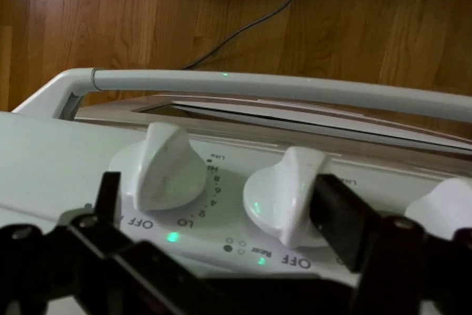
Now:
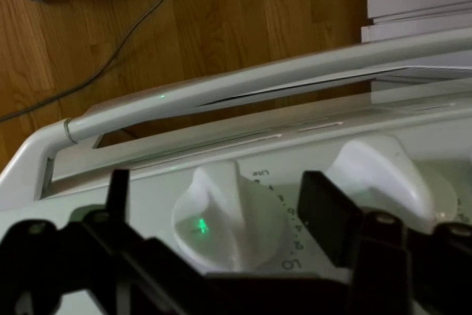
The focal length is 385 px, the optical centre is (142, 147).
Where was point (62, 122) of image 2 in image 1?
[92, 68]
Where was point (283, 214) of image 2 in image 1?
[200, 184]
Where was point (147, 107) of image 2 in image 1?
[162, 78]
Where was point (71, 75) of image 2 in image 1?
[166, 58]
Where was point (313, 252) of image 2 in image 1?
[208, 221]
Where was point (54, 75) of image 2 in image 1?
[152, 53]
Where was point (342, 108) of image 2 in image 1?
[362, 150]
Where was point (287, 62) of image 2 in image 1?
[300, 79]
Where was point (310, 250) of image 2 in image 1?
[207, 219]
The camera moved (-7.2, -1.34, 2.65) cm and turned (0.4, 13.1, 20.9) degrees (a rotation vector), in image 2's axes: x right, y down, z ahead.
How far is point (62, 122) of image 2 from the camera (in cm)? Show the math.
In image 1: (92, 68)
Lens distortion: small
With the camera's turn undone = (92, 68) rotated by (-0.4, -13.1, -20.9) degrees = (-27, 107)
Disparity in x = -27 - 62 = -89 px
Pixels from centre = -27 - 142 = -169 px
Depth = (focal length * move right - pixels from centre * move ahead) / disparity = (385 * (-7.2) - (-169) * 2.65) / (-89) = (-2772 - (-447.85)) / (-89) = -2324.15 / (-89) = 26.1 cm
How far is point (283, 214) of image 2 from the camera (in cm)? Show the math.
In image 1: (200, 184)
Lens distortion: small
With the camera's turn undone = (200, 184) rotated by (-0.4, -13.1, -20.9) degrees = (123, 179)
Disparity in x = 123 - 283 = -160 px
Pixels from centre = 123 - 142 = -19 px
Depth = (focal length * move right - pixels from centre * move ahead) / disparity = (385 * (-7.2) - (-19) * 2.65) / (-160) = (-2772 - (-50.35)) / (-160) = -2721.65 / (-160) = 17.0 cm
